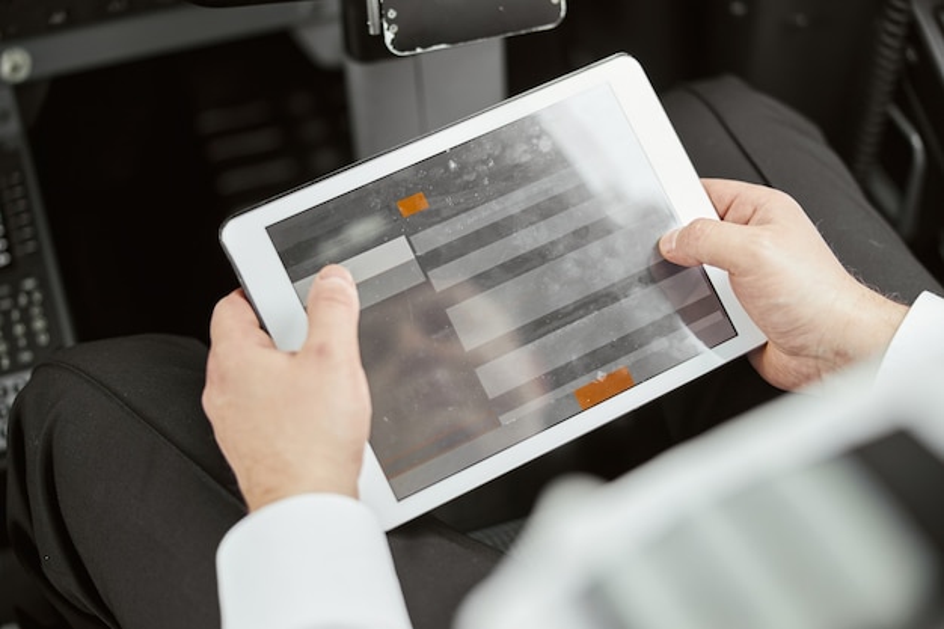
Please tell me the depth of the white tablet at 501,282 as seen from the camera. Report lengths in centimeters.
81.8 cm.

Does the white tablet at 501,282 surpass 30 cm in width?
No.

